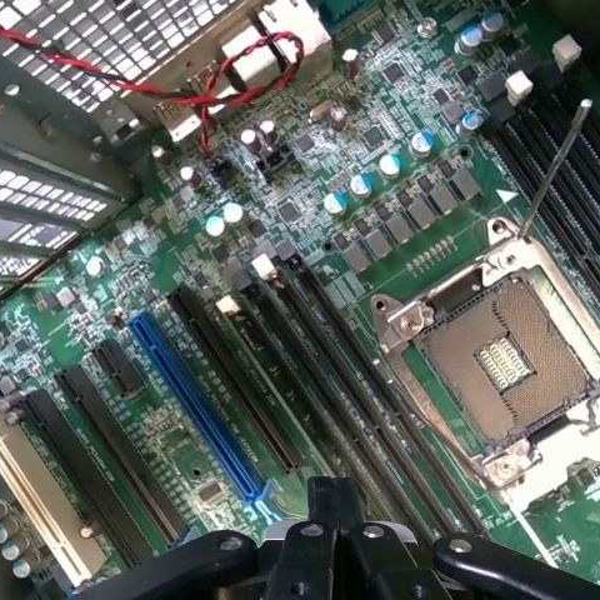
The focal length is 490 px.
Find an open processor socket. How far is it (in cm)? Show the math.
Location: (511, 363)
Edge pixels: (457, 404), (589, 311)
Size in pixels = sqrt((589 - 457)^2 + (404 - 311)^2) = 161 px
Physical size ≈ 6.4 cm
Distance from the camera = focal length * physical size / size in pixels = 490 * 6.4 / 161 = 19.5 cm
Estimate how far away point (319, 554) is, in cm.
8.9
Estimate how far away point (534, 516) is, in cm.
20.3
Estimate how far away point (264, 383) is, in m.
0.211
